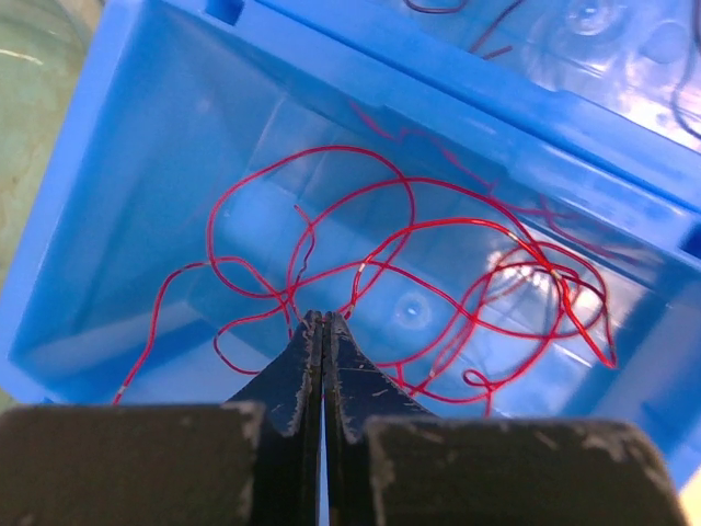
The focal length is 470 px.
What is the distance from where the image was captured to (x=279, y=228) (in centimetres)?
24.4

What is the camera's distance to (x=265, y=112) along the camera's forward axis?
0.231 m

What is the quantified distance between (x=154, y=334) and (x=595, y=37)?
0.762 ft

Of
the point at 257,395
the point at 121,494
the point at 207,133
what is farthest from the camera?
the point at 207,133

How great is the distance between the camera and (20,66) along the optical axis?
0.273 metres

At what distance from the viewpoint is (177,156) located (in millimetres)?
185

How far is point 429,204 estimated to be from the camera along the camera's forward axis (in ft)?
0.747

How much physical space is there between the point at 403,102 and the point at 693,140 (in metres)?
0.152

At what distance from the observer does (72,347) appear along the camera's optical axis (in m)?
0.175

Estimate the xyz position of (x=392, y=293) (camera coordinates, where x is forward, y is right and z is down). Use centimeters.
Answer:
(23.5, 2.0, 1.5)

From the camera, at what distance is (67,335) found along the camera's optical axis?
0.177 m

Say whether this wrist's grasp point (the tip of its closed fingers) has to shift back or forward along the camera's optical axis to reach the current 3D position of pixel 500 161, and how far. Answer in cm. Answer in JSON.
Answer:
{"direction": "back", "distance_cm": 3.3}

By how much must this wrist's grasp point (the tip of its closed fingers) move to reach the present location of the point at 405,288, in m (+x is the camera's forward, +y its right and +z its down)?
(0.085, 0.035, -0.007)

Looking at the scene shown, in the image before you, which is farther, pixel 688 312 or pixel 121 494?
pixel 688 312

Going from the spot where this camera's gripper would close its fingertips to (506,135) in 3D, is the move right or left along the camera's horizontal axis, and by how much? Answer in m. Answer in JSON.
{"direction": "right", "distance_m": 0.046}

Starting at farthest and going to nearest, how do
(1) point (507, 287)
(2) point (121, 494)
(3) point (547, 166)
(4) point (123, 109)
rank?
(1) point (507, 287) → (4) point (123, 109) → (3) point (547, 166) → (2) point (121, 494)

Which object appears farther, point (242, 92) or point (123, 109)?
point (242, 92)

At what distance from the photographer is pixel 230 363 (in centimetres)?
22.4

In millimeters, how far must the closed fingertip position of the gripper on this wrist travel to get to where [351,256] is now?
92

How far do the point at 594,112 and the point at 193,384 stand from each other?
6.85 inches

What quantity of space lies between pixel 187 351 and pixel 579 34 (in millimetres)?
223

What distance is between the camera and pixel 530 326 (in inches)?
8.83

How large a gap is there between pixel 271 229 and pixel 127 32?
0.124 metres

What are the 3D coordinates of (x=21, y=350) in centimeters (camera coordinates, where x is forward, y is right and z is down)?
(16.0, -11.7, 3.1)

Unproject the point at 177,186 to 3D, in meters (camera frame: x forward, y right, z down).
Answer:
(0.196, -0.073, -0.032)

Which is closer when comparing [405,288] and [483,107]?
[483,107]

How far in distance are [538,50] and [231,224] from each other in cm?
16.6
